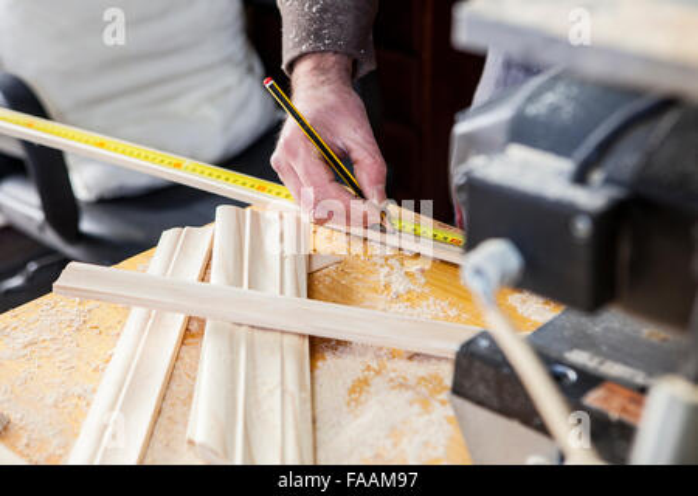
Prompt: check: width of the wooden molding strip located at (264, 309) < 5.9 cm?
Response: Yes.

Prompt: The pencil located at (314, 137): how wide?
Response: About 0.8 cm.

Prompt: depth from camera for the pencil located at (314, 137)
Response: About 108.0 cm.

